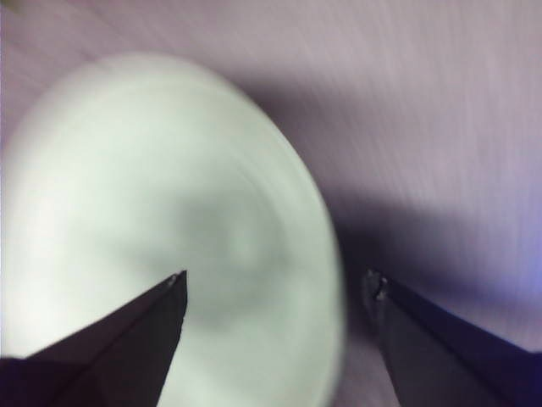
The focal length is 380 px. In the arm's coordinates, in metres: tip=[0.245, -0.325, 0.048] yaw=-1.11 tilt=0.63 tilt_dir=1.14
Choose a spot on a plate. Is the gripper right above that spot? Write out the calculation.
Plate: at (127, 186)
Spot straight below the gripper: (312, 275)
Offset right in the picture ≈ -0.101 m
Offset up in the picture ≈ 0.046 m
Picture right, in the arm's axes = (cos(yaw), sin(yaw)) = (cos(-1.11), sin(-1.11)) = (0.445, -0.896)
Picture up, in the arm's axes = (-sin(yaw), cos(yaw)) = (0.896, 0.445)
Move = offset right · picture right + offset up · picture up = -0.101 · (0.445, -0.896) + 0.046 · (0.896, 0.445) = (-0.004, 0.111) m
Target = tip + move = (0.245, -0.325) + (-0.004, 0.111) = (0.241, -0.214) m
Distance to move = √((-0.004)² + 0.111²) = 0.111 m
Lined up (within 0.02 m)? 0.111 ≥ 0.02, so no
